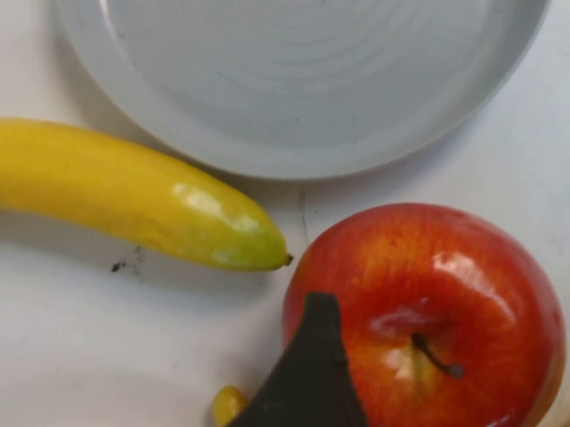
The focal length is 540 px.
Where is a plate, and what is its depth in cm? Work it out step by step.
Position in the image: (272, 89)
Edges: (103, 89), (497, 89)
Apparent size = 497 − 103 = 394 px
Actual size ≈ 15.0 cm
Distance from the camera = focal length × actual size / apparent size = 540 × 15.0 / 394 = 20.6 cm
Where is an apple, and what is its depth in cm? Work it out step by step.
Position in the image: (454, 335)
Edges: (282, 314), (562, 314)
Apparent size = 562 − 282 = 280 px
Actual size ≈ 7.9 cm
Distance from the camera = focal length × actual size / apparent size = 540 × 7.9 / 280 = 15.2 cm
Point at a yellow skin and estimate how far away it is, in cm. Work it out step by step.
Position in the image: (72, 173)
Edges: (131, 240), (156, 151)
Apparent size = √((156 − 131)² + (240 − 151)²) = 92 px
Actual size ≈ 3.4 cm
Distance from the camera = focal length × actual size / apparent size = 540 × 3.4 / 92 = 20.0 cm
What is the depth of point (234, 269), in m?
0.20
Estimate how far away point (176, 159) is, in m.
0.20
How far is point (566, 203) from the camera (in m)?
0.20
